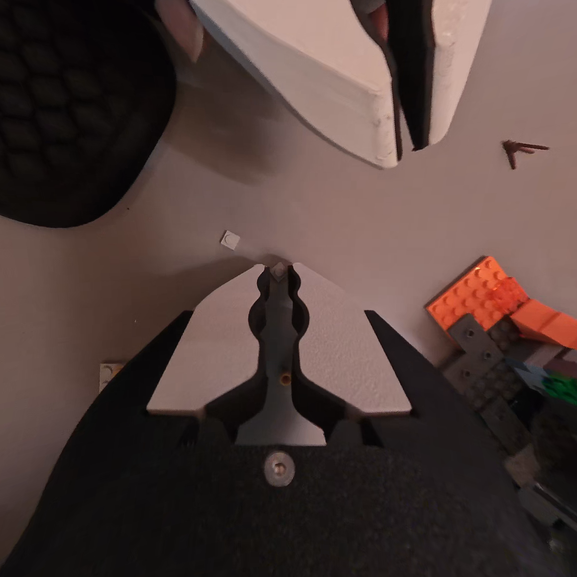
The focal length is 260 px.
> what depth is the spot at pixel column 263, row 220 at
Measure in cm.
The spot at pixel column 263, row 220 is at a depth of 14.6 cm.
> What depth would a depth sensor at the camera report for the spot at pixel column 37, row 263, in cm?
The range from the camera to the spot at pixel column 37, row 263 is 13.5 cm.
> How far is the grey tabletop located at column 68, row 293 from me, looking through this camera, in cm?
The distance between the camera and the grey tabletop located at column 68, row 293 comes out to 13.7 cm.
> I need to know which is nearer the camera, the spot at pixel column 417, row 14 or the tiny light-grey square one-stud plate located at column 278, row 272.
Checking the spot at pixel column 417, row 14 against the tiny light-grey square one-stud plate located at column 278, row 272, the one with less depth is the spot at pixel column 417, row 14.
